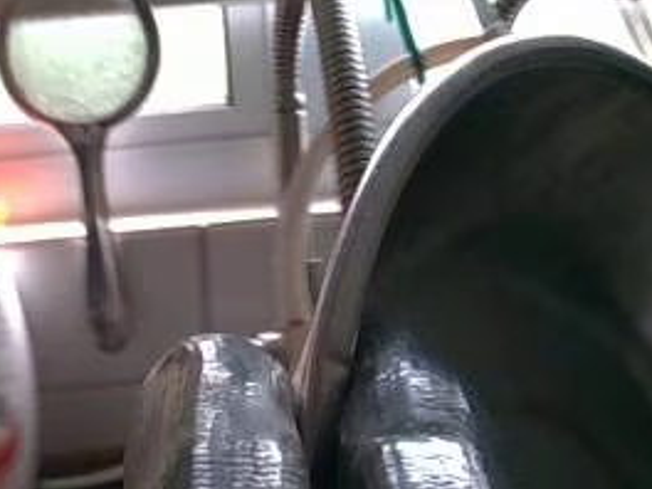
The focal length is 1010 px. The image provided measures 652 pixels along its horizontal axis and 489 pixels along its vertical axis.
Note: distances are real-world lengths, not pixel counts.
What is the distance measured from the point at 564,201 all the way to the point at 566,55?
0.034m

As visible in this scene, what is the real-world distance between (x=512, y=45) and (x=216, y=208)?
1.412ft

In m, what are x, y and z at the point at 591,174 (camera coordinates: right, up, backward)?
(0.046, 0.012, -0.179)

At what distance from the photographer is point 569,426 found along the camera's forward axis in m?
0.184

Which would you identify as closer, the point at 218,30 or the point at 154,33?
the point at 154,33

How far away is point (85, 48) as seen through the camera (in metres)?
0.481

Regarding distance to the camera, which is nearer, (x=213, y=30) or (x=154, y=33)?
(x=154, y=33)

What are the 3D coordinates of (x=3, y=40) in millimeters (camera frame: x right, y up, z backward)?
(-159, 100, -474)

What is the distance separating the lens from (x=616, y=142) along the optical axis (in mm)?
177

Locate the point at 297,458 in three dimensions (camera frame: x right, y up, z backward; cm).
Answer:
(-0.2, -1.7, -7.6)

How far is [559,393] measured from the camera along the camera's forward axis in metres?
0.184

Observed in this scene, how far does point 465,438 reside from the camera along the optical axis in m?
0.076

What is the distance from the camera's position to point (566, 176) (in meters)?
0.177

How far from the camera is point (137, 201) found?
552mm

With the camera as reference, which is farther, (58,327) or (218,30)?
(218,30)

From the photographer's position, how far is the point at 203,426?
0.074 meters

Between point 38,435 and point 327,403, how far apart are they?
1.462 feet

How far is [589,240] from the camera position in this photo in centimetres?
18.6

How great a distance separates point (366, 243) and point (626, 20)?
383 millimetres

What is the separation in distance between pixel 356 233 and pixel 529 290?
9.0 cm

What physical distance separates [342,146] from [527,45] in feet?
0.531
